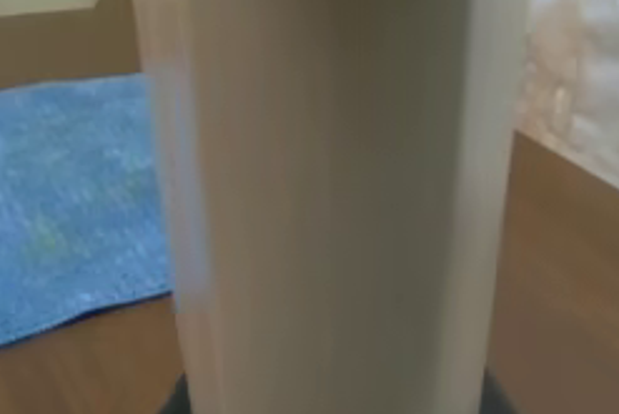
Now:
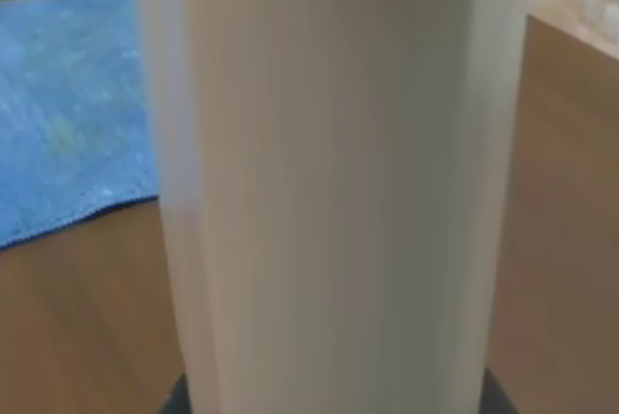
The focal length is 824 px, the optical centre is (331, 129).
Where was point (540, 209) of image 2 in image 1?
[508, 322]
